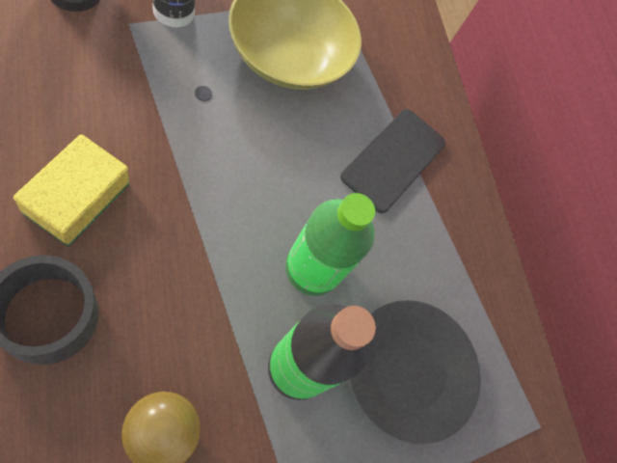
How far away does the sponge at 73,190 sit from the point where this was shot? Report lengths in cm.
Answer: 55.9 cm
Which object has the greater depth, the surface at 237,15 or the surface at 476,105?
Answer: the surface at 476,105
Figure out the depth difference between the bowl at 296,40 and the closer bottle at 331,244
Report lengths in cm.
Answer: 23.1 cm
